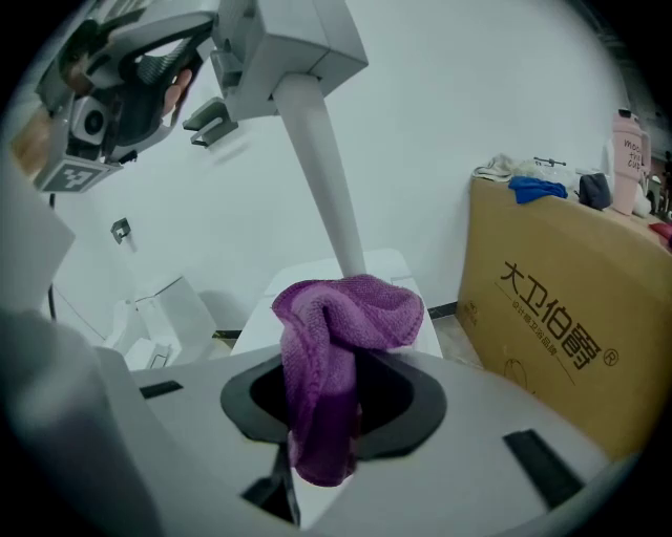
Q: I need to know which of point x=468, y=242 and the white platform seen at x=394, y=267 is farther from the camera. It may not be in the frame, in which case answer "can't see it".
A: Point x=468, y=242
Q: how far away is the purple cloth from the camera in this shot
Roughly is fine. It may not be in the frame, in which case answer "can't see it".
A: 3 in
